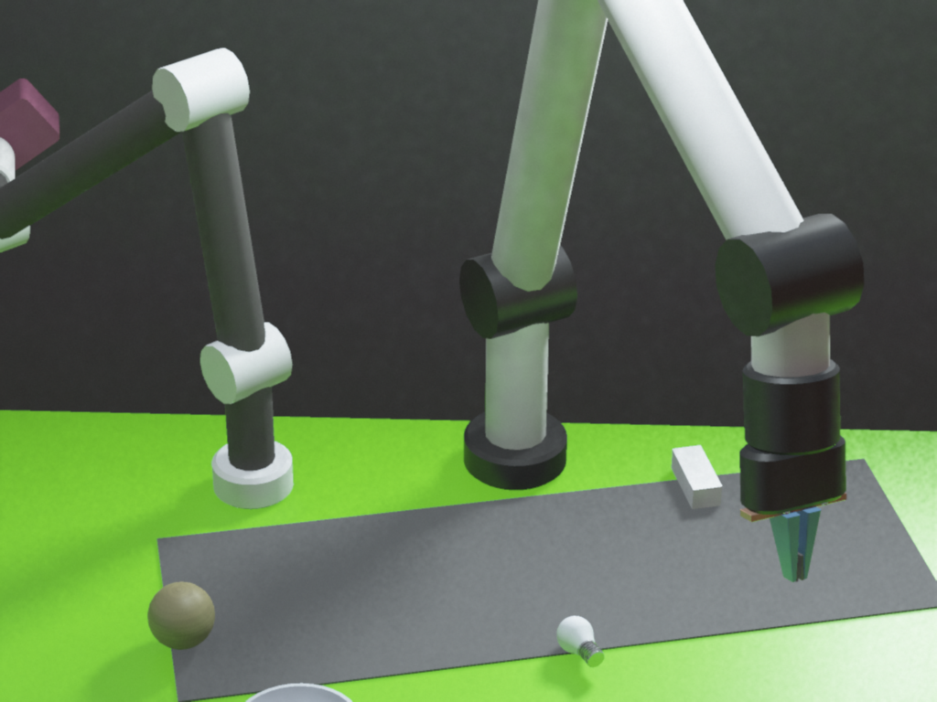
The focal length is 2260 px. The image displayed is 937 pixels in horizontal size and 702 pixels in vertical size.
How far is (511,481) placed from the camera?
210.0 cm

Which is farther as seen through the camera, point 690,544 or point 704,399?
point 704,399

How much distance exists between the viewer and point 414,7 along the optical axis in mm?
2269

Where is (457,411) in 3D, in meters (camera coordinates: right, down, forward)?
(-0.013, 0.068, 2.531)

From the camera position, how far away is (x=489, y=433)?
2114 millimetres

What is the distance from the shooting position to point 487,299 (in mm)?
2012

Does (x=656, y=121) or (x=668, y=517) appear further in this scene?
(x=656, y=121)

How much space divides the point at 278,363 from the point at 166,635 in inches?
11.00

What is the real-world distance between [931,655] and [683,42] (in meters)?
0.58

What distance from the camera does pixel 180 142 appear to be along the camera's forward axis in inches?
92.94

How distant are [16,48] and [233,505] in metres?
0.56

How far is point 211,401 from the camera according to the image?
2.54m

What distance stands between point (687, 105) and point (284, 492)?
61.4 centimetres

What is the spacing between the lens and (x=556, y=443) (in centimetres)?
211.4

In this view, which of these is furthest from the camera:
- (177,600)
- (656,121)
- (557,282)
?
(656,121)

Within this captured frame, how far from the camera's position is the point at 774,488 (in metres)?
1.68

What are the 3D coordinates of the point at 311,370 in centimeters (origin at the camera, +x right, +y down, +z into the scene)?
(-17.4, 2.2, 250.8)
